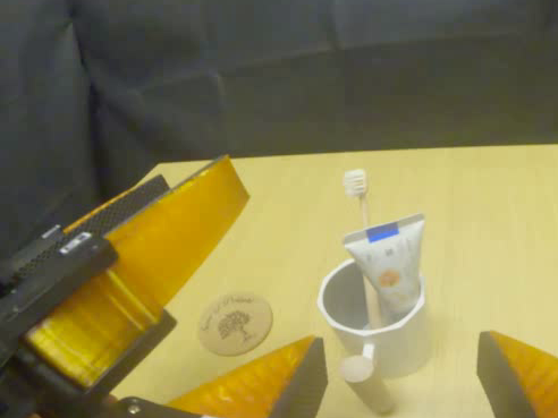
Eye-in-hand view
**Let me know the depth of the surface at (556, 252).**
Close to 288 mm.

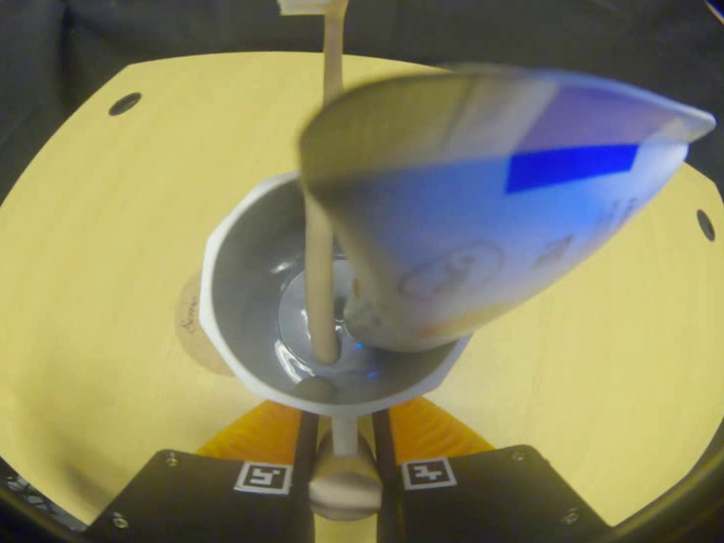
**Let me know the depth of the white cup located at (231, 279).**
Close to 92 mm.

